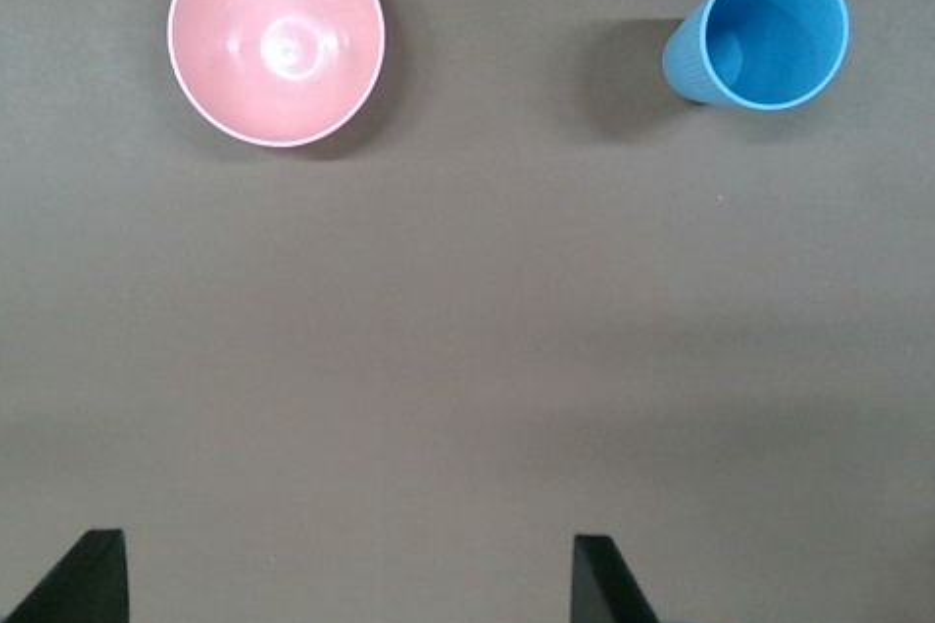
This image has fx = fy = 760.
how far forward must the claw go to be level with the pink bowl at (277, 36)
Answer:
36.9 centimeters
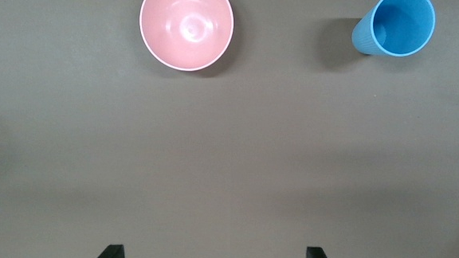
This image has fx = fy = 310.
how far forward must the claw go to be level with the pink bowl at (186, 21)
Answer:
34.3 centimeters
